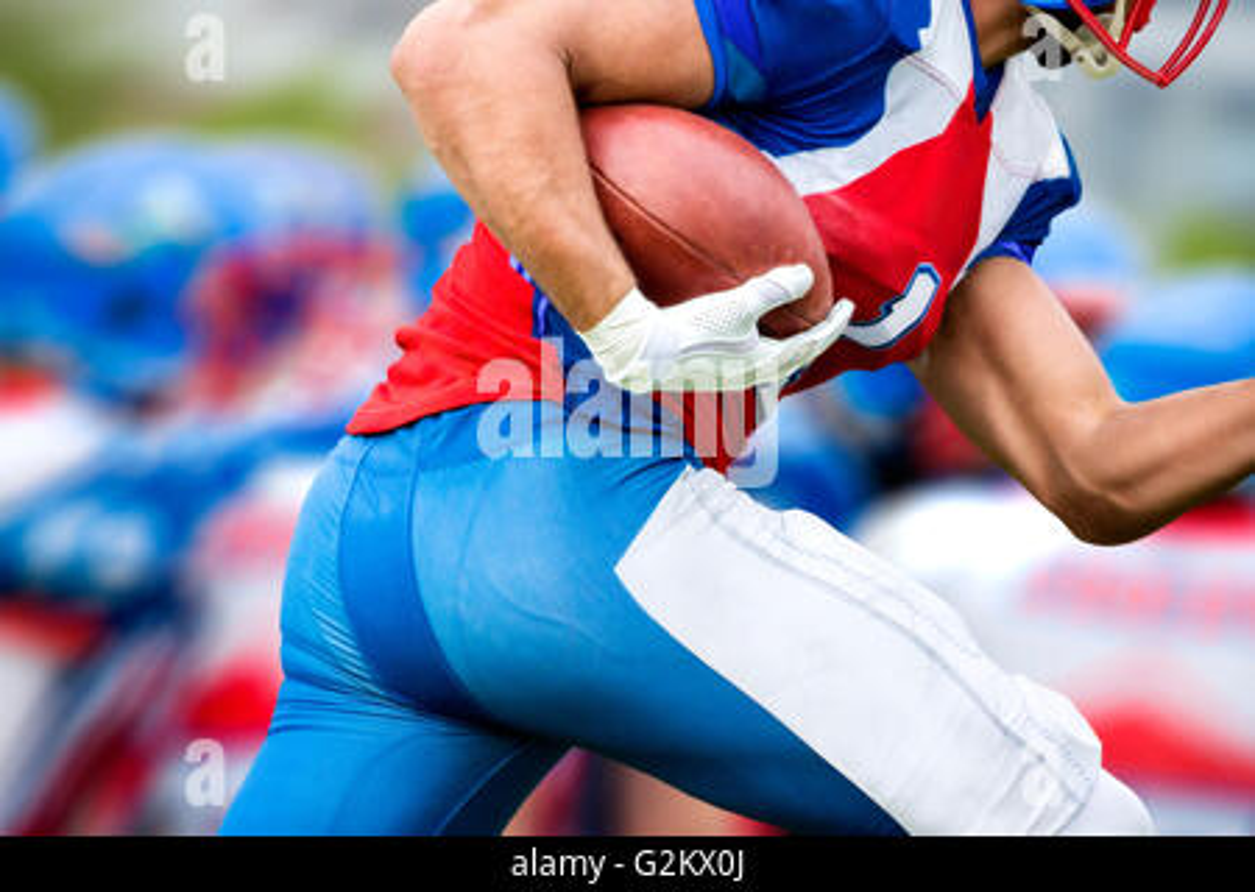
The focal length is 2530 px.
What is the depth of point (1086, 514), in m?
2.098
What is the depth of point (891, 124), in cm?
189.6
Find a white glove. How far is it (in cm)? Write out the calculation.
Pixel: (712, 338)
Edge pixels: (592, 352), (849, 319)
Span in pixels = sqrt((849 - 592)^2 + (352 - 319)^2) = 259 px
Actual span: about 18.0 cm
Distance from the camera = focal length * actual span / span in pixels = 2530 * 18.0 / 259 = 175.8 cm
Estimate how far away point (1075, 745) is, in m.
1.811
